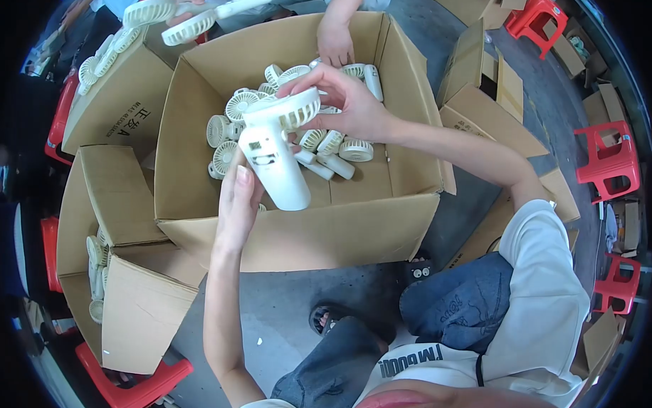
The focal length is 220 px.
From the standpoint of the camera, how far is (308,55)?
0.518m

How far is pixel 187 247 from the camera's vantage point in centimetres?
39.7

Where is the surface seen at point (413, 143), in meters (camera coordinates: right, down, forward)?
(0.111, -0.077, 0.256)

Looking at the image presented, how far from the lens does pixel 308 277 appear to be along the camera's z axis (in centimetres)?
59.6

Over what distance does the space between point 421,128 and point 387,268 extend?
454mm

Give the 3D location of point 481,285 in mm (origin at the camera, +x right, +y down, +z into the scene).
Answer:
(184, 95, 197)

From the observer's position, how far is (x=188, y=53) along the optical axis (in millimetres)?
383

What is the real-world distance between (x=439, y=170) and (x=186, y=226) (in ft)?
1.447

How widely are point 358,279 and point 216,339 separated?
1.445 ft

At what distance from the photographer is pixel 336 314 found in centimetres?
56.8

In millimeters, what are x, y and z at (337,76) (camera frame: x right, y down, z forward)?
(12, -139, 210)

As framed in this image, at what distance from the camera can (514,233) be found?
18.0 centimetres

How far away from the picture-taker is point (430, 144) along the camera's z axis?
0.822 ft

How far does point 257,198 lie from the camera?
0.898 ft

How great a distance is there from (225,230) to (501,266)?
323mm

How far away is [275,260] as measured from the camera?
1.404 ft
